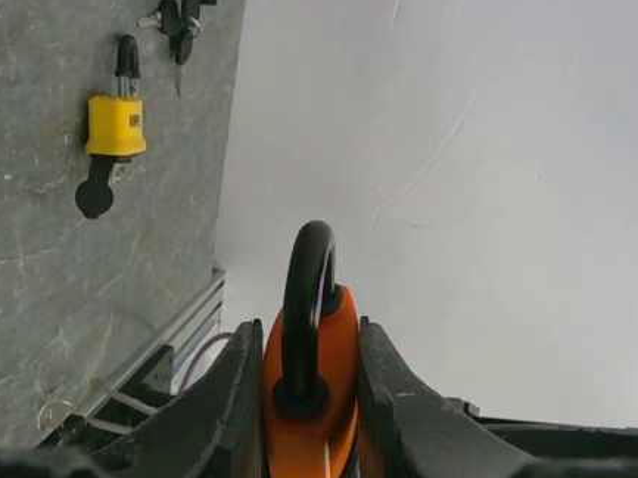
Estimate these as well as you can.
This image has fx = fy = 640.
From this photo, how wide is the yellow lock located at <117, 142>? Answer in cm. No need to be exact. approx. 3 centimetres
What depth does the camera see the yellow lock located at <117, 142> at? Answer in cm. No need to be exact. approx. 40 centimetres
